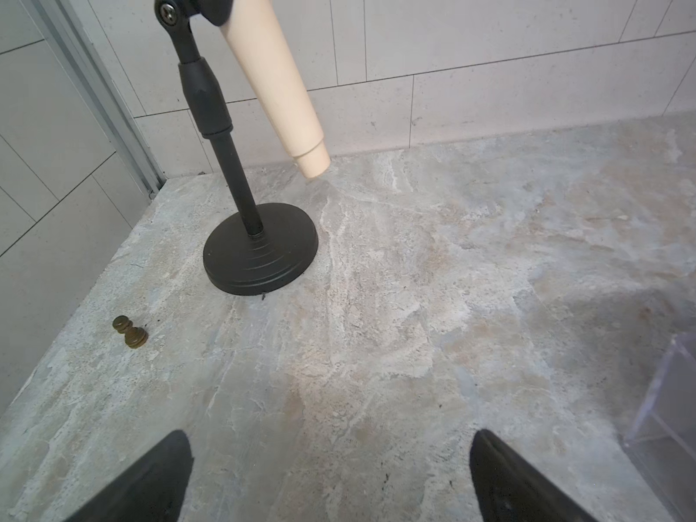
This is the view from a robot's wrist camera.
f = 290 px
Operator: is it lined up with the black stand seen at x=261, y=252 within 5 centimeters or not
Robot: No.
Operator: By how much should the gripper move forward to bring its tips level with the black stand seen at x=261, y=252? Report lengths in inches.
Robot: 7.3 inches.
